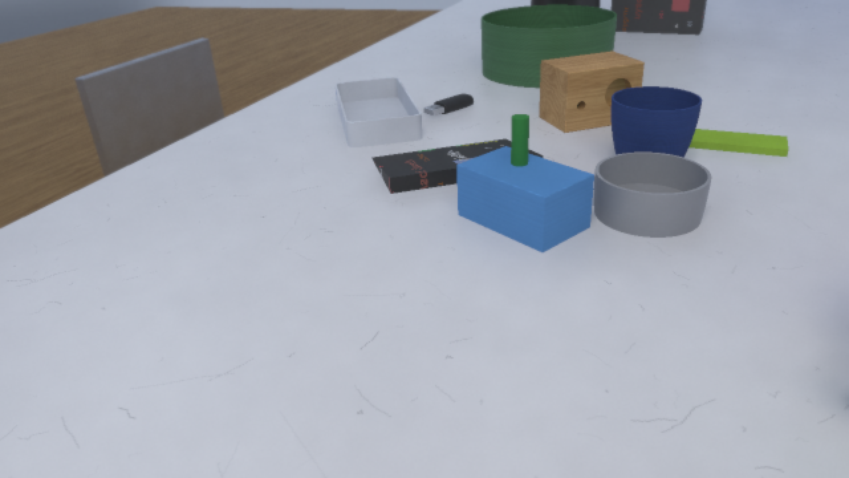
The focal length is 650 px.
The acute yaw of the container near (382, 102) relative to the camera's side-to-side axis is 79 degrees.
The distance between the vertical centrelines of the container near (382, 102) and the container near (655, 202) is 24.4 cm.
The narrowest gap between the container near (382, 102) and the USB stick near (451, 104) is 1.1 cm.
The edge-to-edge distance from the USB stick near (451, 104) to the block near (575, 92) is 6.1 cm.
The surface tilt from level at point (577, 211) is 90 degrees.
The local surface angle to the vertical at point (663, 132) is 6 degrees.
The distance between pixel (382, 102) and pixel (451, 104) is 6.8 cm.
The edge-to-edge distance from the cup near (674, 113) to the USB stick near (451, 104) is 15.3 cm.
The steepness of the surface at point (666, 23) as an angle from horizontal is 90 degrees.
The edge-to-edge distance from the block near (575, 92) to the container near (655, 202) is 10.7 cm.
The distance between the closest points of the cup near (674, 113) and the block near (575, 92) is 5.3 cm.
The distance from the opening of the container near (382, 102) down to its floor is 1.7 cm.
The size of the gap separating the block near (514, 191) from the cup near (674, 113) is 6.5 cm.
